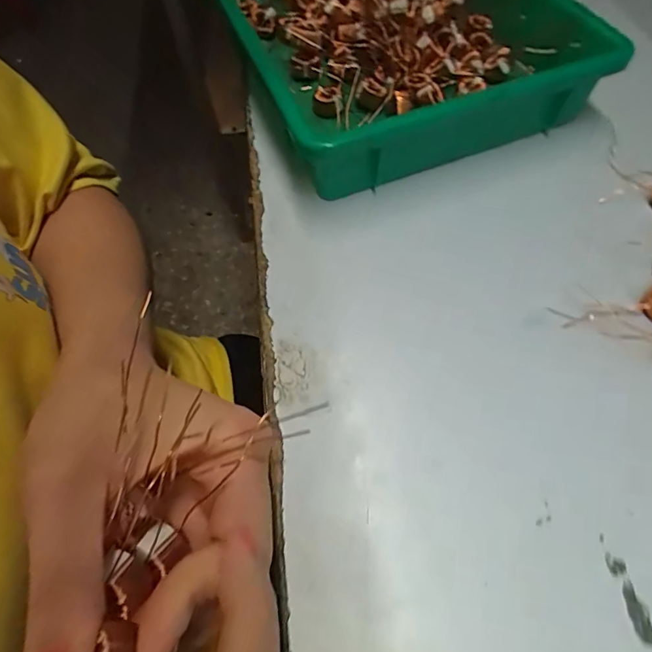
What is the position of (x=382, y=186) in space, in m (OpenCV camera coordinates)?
(0.041, -0.101, 0.318)

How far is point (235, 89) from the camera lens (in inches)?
31.95

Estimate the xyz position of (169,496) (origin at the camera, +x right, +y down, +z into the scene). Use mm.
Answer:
(-58, 64, 179)

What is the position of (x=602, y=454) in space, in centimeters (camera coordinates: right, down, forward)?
(13.9, 6.4, 22.7)

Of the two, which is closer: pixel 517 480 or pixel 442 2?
pixel 517 480

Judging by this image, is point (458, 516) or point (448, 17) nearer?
point (458, 516)

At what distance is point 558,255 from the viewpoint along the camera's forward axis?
28.9 centimetres

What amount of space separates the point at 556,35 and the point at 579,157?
8.8cm

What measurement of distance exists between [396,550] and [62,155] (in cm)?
29.0

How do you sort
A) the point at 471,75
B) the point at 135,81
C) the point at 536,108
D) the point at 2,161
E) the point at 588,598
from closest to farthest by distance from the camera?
the point at 588,598 < the point at 2,161 < the point at 536,108 < the point at 471,75 < the point at 135,81

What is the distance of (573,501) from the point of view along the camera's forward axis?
0.219 m

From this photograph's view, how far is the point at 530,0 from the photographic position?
35.9 centimetres

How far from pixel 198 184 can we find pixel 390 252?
61.39 inches

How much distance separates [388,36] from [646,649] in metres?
0.392

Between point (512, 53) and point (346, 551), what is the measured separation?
369 millimetres

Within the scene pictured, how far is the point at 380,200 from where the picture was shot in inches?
12.55

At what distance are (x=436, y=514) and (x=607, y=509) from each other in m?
0.080

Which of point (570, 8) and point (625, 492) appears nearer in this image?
point (625, 492)

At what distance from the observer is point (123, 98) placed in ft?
5.454

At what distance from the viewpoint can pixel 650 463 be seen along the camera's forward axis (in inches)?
8.77

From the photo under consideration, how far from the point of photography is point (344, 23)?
14.20 inches

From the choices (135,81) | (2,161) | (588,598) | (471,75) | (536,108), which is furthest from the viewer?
(135,81)

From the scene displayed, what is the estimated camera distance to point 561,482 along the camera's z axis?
222 millimetres
